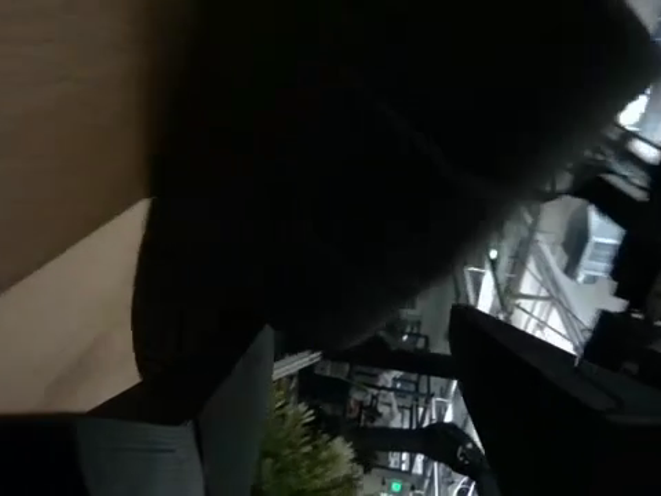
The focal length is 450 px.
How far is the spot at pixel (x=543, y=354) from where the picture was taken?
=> About 3.1 inches
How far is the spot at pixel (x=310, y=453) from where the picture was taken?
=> About 9.8 inches
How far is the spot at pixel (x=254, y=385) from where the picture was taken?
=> About 3.4 inches
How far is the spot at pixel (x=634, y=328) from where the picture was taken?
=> About 13.0 inches
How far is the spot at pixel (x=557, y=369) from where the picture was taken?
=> About 2.8 inches
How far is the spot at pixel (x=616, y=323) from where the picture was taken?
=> About 13.3 inches
